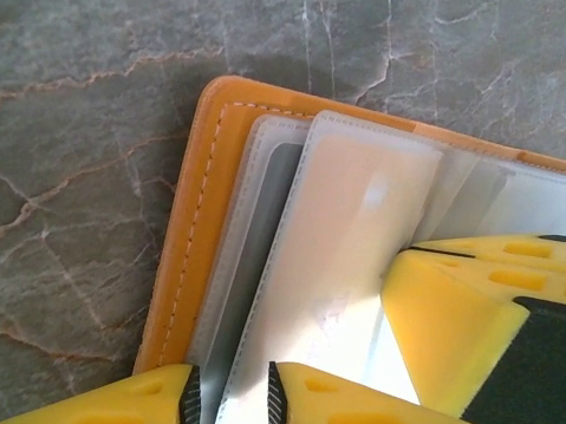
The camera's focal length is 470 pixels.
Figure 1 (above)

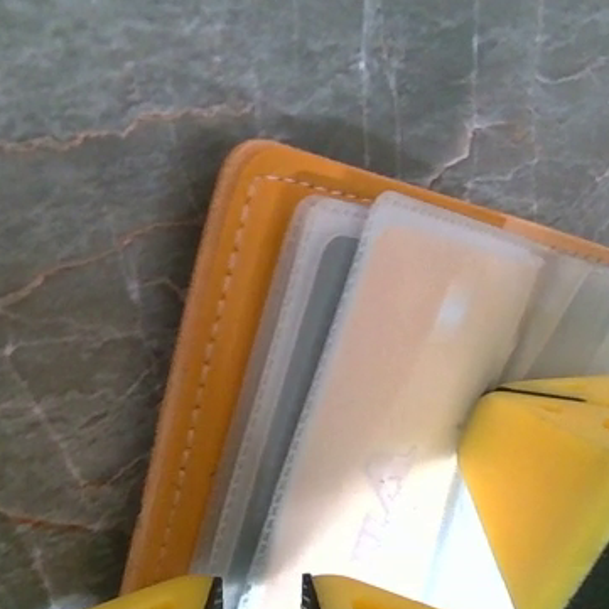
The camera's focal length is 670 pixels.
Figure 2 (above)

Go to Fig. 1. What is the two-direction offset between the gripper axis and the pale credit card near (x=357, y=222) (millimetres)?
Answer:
Right 28mm, then up 25mm.
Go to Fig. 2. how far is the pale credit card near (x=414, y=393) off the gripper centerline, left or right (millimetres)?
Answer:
Right 25mm.
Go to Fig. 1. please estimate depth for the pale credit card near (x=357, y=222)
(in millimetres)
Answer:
About 104mm.
